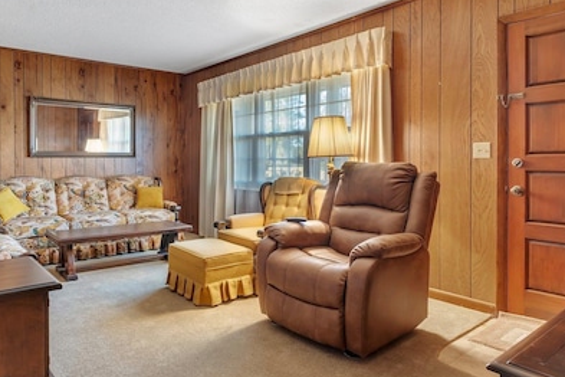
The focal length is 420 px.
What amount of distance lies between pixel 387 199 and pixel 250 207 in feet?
9.07

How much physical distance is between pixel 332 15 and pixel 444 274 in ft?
7.92

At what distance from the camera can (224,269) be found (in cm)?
321

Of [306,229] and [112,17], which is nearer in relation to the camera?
[306,229]

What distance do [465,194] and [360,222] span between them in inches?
37.3

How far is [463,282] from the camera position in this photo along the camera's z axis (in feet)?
10.9

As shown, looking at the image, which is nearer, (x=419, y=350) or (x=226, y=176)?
(x=419, y=350)

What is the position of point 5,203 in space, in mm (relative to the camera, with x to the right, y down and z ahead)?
(-2954, 158, 4293)

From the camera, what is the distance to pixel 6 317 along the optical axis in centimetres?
179

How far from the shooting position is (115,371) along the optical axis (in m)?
2.17

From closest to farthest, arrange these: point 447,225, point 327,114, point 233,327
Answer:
point 233,327
point 447,225
point 327,114

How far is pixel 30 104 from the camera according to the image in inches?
193

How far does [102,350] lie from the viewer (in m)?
2.39

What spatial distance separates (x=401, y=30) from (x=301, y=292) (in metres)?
2.36

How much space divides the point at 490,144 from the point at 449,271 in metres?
1.01

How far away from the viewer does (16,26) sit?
3.92 meters

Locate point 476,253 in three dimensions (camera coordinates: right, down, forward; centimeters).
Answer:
(140, 47, 323)

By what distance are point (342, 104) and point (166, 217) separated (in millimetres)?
2502

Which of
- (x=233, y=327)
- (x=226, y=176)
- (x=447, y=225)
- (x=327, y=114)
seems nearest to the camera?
(x=233, y=327)

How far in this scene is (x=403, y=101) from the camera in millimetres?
3601

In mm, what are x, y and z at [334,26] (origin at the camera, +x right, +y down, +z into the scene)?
(494, -1585, 4079)

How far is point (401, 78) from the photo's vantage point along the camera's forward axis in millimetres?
3590

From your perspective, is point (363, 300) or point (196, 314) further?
point (196, 314)
